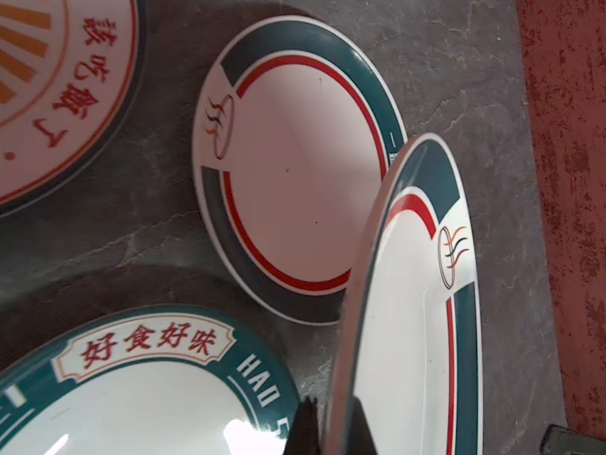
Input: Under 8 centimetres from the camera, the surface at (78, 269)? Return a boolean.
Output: False
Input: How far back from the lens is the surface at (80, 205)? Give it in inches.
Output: 7.4
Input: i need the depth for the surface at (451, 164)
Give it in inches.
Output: 7.1
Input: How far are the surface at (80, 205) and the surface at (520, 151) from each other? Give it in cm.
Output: 49.6
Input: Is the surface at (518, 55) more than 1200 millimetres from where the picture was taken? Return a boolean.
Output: False
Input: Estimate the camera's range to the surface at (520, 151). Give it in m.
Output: 0.496
